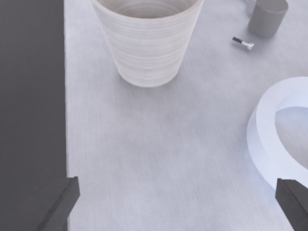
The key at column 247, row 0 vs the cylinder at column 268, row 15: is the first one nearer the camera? Nope.
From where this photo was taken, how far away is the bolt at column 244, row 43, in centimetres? 26.5 centimetres.
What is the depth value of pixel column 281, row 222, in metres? 0.179 metres.
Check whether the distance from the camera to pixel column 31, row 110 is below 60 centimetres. Nope.
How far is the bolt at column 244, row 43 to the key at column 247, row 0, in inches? 3.0 inches.
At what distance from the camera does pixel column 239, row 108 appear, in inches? 9.0 inches.
